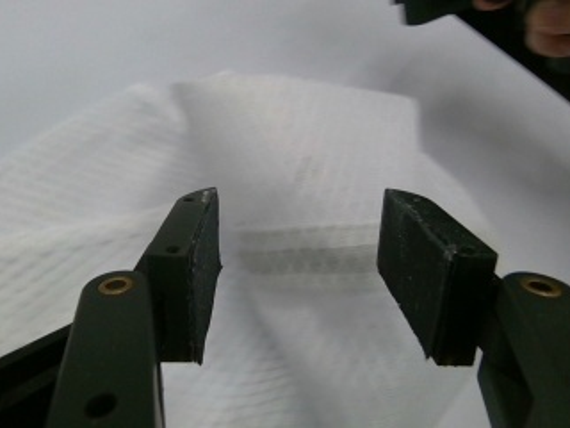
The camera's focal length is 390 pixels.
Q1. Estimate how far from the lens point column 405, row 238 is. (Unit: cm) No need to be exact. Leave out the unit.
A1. 10

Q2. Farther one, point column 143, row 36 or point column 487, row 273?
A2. point column 143, row 36

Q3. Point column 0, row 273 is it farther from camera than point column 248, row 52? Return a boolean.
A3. false

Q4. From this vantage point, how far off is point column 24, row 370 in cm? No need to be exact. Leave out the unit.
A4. 6

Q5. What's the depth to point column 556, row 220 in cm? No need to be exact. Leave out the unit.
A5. 32

